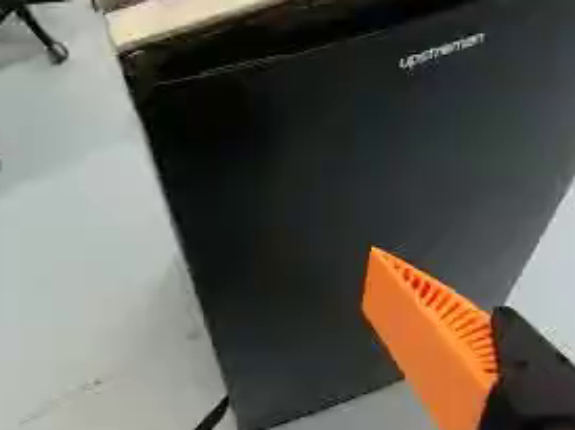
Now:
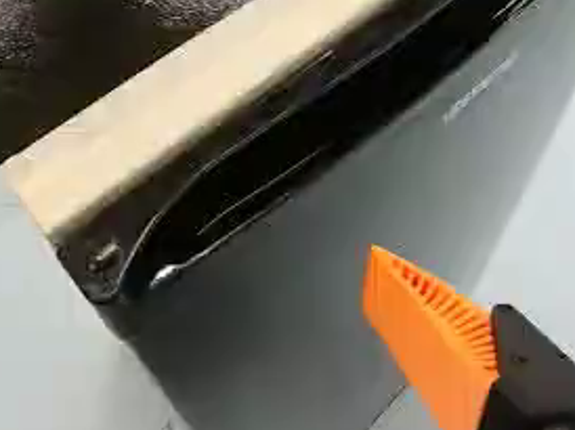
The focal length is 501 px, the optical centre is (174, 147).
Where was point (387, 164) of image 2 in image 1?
[342, 78]
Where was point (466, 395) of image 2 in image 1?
on the gripper
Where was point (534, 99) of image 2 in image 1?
[527, 94]
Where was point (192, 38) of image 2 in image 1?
out of view
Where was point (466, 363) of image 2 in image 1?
on the gripper
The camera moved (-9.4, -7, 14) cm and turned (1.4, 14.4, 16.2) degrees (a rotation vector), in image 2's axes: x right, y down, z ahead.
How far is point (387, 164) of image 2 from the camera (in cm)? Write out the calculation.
In image 1: (342, 78)
Lens distortion: small
Corrected for the turn = (342, 78) rotated by (-1.4, -14.4, -16.2) degrees = (189, 68)
Shift in x = 189 - 387 = -198 px
Pixels from centre = 189 - 174 = 15 px
Depth = (focal length * move right - pixels from centre * move ahead) / shift = (501 * (-9.4) - 15 * 14) / (-198) = (-4709.4 - 210) / (-198) = -4919.4 / (-198) = 24.8 cm
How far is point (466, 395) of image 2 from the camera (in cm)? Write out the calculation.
In image 1: it moves with the camera, so can't triangulate
Estimated depth ~ 12.1 cm
